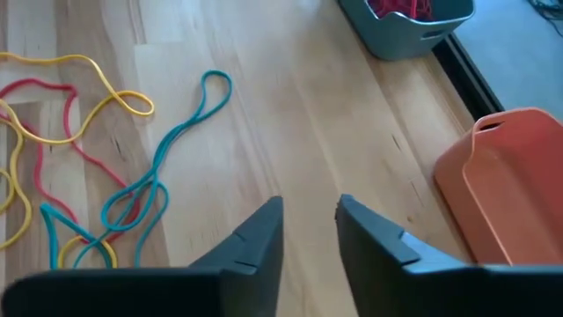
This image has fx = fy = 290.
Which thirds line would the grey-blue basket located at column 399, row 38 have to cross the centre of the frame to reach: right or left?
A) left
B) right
A
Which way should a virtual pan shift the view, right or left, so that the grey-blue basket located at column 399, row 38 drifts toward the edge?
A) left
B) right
A
